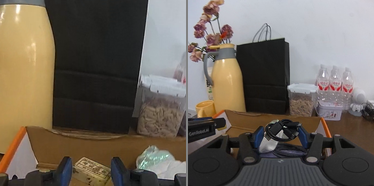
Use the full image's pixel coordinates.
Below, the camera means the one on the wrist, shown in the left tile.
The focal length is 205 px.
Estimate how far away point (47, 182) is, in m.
0.100
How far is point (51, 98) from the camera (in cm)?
37.2
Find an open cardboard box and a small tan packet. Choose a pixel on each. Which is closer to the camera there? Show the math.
Open cardboard box: at (82, 148), depth ~ 30.7 cm
Small tan packet: at (94, 171), depth ~ 14.7 cm
Depths: 14.7 < 30.7
Closer: small tan packet
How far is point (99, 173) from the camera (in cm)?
14.6
